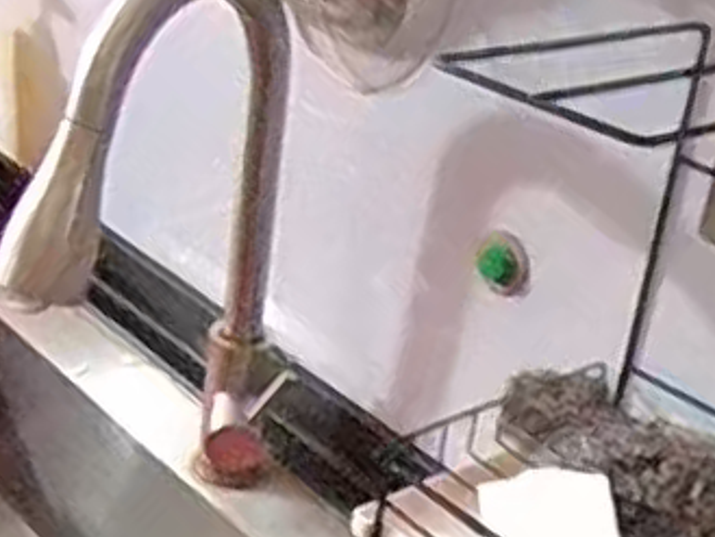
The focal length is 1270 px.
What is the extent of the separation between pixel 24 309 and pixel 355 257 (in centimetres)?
44.7

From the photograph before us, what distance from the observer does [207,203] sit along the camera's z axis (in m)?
1.253

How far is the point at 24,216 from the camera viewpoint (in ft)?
2.193

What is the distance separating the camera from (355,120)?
82.6cm

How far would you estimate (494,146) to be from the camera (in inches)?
30.76

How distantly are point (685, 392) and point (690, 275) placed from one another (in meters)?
0.070

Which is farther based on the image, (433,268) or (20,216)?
(433,268)

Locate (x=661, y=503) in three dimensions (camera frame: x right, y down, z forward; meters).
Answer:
(0.145, 0.112, 0.605)

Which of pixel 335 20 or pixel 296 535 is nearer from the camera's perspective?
pixel 335 20

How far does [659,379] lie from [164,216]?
642mm

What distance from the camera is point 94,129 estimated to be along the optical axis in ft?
2.170

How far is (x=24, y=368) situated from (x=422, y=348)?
1.673 ft

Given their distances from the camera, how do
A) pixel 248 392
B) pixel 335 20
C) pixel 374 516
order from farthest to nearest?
pixel 248 392 → pixel 335 20 → pixel 374 516

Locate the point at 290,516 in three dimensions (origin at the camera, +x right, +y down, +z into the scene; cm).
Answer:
(-5.0, 18.3, 92.3)

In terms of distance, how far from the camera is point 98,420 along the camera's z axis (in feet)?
6.790

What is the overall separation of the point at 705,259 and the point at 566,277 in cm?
10.5

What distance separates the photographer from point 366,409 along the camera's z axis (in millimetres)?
917

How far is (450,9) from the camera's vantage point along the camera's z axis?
0.769 meters

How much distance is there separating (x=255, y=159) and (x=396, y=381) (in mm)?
186

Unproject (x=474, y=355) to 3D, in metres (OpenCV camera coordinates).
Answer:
(0.076, 0.057, 0.823)

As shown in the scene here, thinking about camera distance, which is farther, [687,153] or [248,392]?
[248,392]

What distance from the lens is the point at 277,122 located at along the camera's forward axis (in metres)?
0.808

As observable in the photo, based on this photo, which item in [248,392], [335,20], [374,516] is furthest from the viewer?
[248,392]
